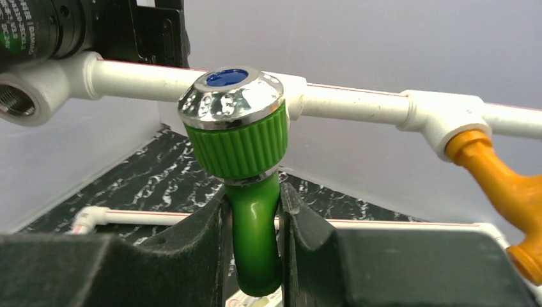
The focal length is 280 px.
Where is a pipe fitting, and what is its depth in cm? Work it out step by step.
Location: (445, 114)
Edges: (441, 159), (447, 93)
Size in the image = √((447 − 441)² + (159 − 93)²) = 66 px
Actual size ≈ 5.1 cm
Depth = focal length × actual size / size in the image = 280 × 5.1 / 66 = 21.6 cm
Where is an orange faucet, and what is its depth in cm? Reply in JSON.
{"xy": [512, 190], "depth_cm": 16.4}
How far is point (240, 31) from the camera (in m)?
0.619
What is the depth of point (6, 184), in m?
0.515
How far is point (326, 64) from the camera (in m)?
0.587
